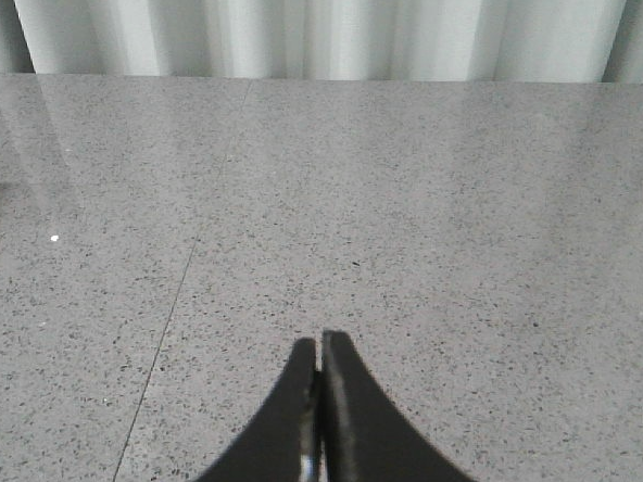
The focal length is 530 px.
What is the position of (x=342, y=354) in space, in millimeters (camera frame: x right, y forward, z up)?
(4, 102, -22)

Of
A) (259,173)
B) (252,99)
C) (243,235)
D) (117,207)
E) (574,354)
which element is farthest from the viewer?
(252,99)

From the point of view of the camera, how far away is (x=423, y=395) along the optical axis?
1.008ft

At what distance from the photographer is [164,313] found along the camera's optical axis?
13.94 inches

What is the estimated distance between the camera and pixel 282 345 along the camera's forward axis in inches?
13.17

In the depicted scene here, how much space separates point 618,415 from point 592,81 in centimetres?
51.2

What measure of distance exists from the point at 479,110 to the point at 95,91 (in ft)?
1.487

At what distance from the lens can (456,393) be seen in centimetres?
30.9

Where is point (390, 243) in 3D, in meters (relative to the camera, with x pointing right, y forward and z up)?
(0.054, 0.416, -0.002)

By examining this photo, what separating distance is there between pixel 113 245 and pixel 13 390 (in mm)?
132

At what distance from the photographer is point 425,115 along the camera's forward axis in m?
0.598

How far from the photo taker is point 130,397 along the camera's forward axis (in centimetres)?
30.3

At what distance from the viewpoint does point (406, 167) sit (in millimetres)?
507

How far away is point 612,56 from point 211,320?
61.3 cm

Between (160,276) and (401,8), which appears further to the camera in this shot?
(401,8)

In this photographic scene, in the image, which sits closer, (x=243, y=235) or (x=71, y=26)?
(x=243, y=235)

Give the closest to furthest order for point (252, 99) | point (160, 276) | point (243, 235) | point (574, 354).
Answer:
point (574, 354), point (160, 276), point (243, 235), point (252, 99)

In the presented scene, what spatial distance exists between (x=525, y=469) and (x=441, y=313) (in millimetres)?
109

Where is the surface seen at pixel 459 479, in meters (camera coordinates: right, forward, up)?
(0.016, 0.065, -0.028)

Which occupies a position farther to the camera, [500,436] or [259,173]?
[259,173]

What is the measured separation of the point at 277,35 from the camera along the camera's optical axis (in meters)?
0.660

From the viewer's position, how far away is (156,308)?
1.173 ft

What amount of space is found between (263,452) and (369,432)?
0.60 inches
